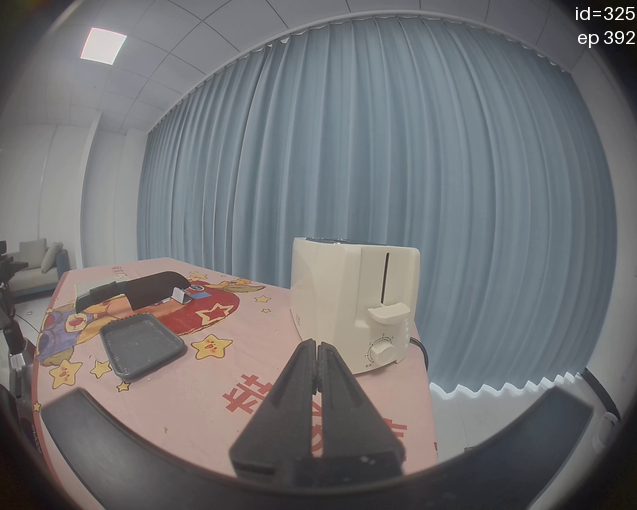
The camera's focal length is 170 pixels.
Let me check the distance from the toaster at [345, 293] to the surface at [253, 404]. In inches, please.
5.8

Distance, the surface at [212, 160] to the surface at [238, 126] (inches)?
14.9

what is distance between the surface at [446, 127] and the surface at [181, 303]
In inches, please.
50.2

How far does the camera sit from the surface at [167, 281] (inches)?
12.5

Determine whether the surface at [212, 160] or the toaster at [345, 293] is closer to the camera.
toaster at [345, 293]

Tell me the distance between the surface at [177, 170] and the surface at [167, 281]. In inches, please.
78.4

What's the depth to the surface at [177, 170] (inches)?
58.8

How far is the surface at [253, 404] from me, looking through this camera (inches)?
5.2

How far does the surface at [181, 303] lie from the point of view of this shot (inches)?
12.5

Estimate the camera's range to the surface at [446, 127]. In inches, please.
25.1

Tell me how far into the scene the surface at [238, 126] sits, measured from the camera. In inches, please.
43.5

